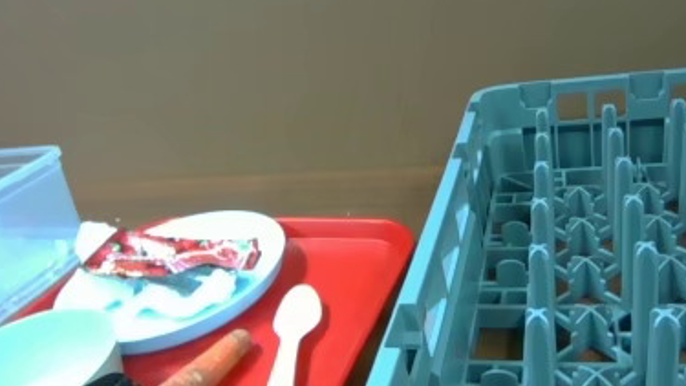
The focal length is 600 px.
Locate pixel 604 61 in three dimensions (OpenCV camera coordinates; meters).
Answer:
(0.249, -0.126, 0.536)

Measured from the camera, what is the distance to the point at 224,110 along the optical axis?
0.705m

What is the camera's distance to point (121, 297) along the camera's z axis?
1.583 ft

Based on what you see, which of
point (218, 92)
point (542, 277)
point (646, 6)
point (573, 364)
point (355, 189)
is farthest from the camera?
point (218, 92)

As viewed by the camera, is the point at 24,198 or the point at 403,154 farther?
the point at 403,154

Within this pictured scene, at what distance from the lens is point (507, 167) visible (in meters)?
0.531

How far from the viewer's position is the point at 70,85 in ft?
2.496

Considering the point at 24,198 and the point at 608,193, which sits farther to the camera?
the point at 24,198

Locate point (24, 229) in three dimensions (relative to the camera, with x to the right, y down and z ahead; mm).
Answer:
(-284, 33, 576)

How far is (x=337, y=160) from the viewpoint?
2.247 feet

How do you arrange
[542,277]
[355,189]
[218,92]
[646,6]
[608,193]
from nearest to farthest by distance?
[542,277] → [608,193] → [646,6] → [355,189] → [218,92]

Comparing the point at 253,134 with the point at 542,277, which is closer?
the point at 542,277

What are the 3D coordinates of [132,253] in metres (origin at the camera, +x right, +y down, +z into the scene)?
(-0.164, 0.048, 0.497)

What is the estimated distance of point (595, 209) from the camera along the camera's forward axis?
18.28 inches

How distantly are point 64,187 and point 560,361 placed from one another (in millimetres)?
493

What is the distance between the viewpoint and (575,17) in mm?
528

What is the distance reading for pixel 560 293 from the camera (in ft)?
1.296

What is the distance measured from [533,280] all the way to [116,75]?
56.8 centimetres

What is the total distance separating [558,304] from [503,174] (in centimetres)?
18.5

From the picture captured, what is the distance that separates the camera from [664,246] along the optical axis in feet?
1.301

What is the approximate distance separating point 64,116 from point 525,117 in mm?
574

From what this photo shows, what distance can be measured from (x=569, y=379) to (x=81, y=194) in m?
0.667

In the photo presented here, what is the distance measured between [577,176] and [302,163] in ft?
1.052
